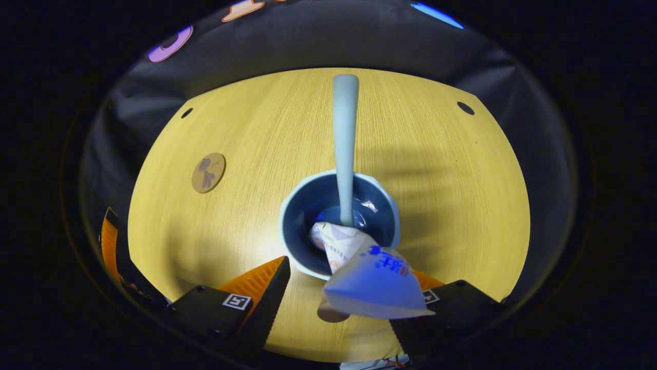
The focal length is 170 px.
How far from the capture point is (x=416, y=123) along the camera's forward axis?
0.841 ft

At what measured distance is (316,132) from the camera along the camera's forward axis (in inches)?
10.16

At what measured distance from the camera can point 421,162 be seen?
0.739ft

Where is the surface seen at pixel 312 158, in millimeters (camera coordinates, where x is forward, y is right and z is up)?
(238, -25, 52)

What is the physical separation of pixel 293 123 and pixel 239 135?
4.39 inches

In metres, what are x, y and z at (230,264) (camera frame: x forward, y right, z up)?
(0.178, -0.139, -0.120)

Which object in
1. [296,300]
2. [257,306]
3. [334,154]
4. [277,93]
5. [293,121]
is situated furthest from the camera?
[277,93]

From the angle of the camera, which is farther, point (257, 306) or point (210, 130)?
point (210, 130)

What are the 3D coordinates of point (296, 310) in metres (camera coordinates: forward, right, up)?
(0.153, -0.042, -0.175)

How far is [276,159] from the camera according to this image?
0.791ft

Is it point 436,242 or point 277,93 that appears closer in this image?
point 436,242

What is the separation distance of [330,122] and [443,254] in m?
0.30

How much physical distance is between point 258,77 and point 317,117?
1.125 feet

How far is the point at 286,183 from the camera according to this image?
22.3 cm

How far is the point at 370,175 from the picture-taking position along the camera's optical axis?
222 mm

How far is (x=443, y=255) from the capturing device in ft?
0.56

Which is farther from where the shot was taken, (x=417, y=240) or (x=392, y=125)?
(x=392, y=125)

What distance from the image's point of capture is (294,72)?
1.179ft

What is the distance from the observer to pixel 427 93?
29.6cm

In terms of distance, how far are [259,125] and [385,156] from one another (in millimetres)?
240

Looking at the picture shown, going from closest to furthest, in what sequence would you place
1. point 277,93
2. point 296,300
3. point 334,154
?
point 296,300 < point 334,154 < point 277,93

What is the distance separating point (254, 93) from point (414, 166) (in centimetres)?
42.4

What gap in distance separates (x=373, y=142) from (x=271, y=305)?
263 millimetres
